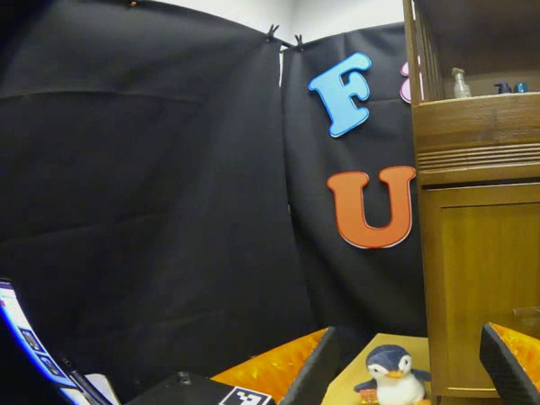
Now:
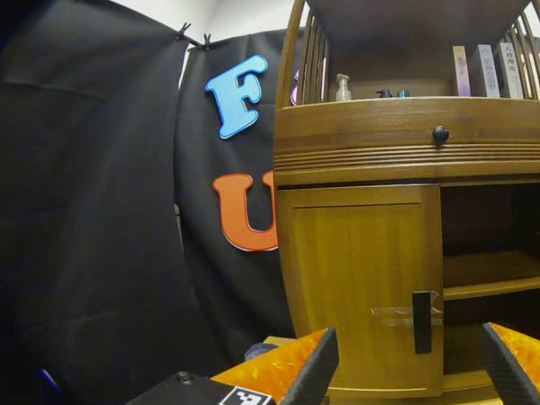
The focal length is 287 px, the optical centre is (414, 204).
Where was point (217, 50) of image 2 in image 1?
[313, 50]
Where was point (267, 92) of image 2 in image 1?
[376, 89]
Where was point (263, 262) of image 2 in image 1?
[381, 259]
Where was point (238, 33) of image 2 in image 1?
[330, 33]
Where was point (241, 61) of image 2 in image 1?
[342, 60]
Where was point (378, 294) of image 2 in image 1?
[524, 295]
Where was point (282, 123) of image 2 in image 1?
[420, 120]
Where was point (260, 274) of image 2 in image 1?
[377, 271]
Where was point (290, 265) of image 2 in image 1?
[433, 266]
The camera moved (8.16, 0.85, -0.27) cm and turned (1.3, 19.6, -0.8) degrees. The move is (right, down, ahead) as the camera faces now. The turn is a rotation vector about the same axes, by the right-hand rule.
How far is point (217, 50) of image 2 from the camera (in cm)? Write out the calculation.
Same point in image 1: (313, 50)
Lens distortion: too large to triangulate
Estimated depth ≈ 79.0 cm
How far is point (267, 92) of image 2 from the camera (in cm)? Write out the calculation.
Same point in image 1: (376, 89)
Lens distortion: too large to triangulate
Estimated depth ≈ 83.6 cm
